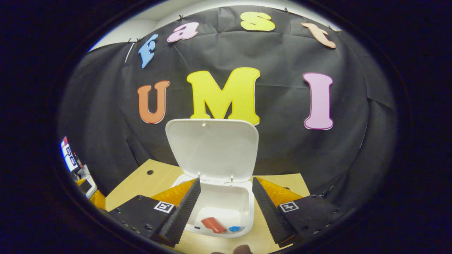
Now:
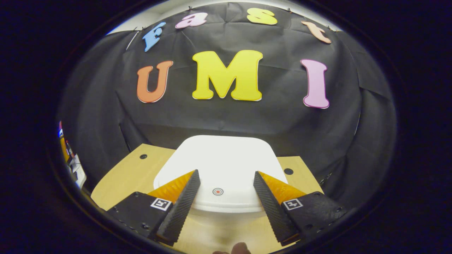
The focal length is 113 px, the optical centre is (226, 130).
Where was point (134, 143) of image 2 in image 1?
[142, 157]
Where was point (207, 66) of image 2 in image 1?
[202, 89]
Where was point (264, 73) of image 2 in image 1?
[262, 93]
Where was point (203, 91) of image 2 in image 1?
[200, 116]
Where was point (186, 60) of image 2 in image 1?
[182, 79]
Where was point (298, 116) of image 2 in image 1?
[298, 139]
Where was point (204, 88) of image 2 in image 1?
[201, 113]
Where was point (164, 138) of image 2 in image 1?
[168, 156]
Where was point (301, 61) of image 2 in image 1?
[304, 76]
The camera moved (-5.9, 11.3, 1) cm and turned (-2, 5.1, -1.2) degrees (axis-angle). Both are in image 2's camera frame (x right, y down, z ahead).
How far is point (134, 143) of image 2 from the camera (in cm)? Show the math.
Same point in image 1: (142, 157)
Lens distortion: too large to triangulate
Estimated depth ≈ 70.5 cm
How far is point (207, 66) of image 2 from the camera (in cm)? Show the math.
Same point in image 1: (202, 89)
Lens distortion: too large to triangulate
Estimated depth ≈ 47.1 cm
